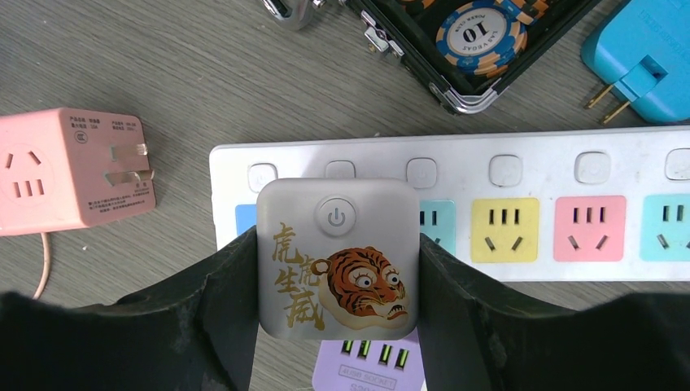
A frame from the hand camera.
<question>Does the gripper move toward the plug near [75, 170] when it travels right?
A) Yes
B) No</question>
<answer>B) No</answer>
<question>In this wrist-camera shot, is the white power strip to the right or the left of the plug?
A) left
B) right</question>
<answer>B) right</answer>
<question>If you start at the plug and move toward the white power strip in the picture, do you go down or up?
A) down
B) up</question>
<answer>A) down</answer>
